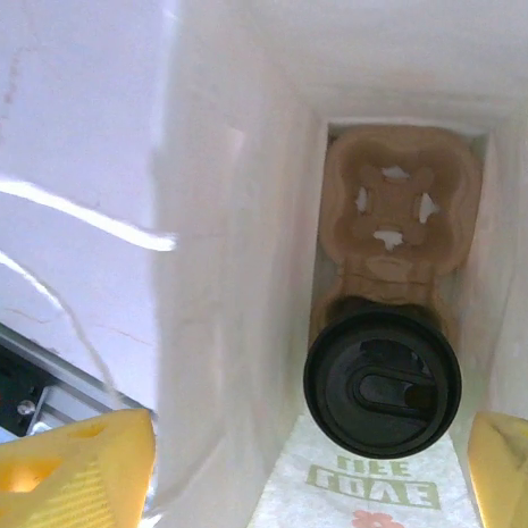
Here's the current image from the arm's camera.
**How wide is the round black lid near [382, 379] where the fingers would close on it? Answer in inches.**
3.3 in

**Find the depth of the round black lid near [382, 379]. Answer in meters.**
0.244 m

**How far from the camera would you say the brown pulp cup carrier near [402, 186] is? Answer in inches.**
13.4 in

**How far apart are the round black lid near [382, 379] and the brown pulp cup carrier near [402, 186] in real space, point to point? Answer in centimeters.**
16.1 cm

